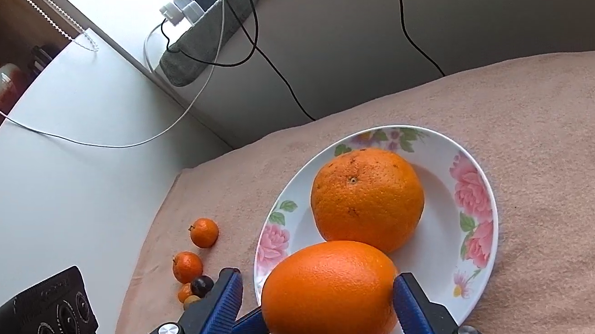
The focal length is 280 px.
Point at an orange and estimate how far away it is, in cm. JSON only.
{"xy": [367, 195], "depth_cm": 15.4}
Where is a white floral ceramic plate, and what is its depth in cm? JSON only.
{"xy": [450, 250], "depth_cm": 15.3}
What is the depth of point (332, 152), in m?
0.237
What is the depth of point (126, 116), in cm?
45.2
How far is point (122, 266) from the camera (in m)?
0.420
